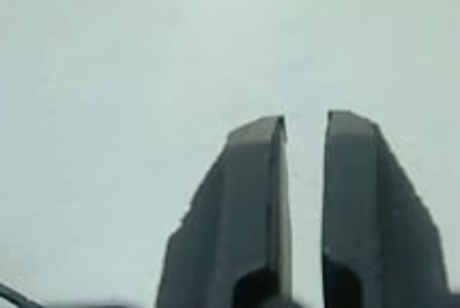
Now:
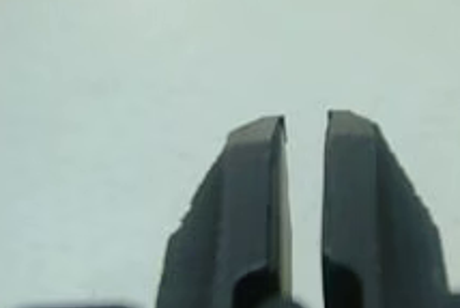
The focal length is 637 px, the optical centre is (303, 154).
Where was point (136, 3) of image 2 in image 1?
[255, 32]
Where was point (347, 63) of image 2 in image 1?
out of view
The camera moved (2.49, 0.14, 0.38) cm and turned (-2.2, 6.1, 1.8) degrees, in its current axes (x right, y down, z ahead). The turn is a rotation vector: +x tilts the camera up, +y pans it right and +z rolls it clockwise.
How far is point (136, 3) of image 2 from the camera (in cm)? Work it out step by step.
Match in image 1: (255, 32)
Lens distortion: small
Corrected for the turn = (255, 32) rotated by (2.2, -6.1, -1.8) degrees = (181, 7)
Parallax in x = 181 - 136 = 45 px
Pixels from centre = 181 - 303 = -122 px
Depth = (focal length × move right - pixels from centre × move ahead) / parallax = (637 × 2.49 - (-122) × 0.38) / 45 = (1586.13 - (-46.36)) / 45 = 1632.49 / 45 = 36.3 cm
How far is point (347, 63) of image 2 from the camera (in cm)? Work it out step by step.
Match in image 1: out of view, so can't triangulate
Depth ≈ 34.4 cm
